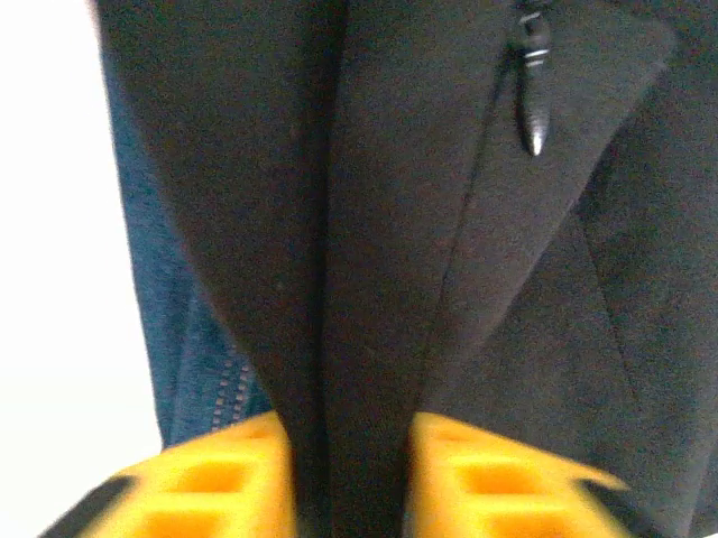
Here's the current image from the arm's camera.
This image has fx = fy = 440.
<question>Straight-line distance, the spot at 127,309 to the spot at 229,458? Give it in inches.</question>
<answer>4.7 in</answer>
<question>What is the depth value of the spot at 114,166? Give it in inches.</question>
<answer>6.3 in</answer>
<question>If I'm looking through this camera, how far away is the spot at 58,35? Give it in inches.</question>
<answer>6.0 in</answer>
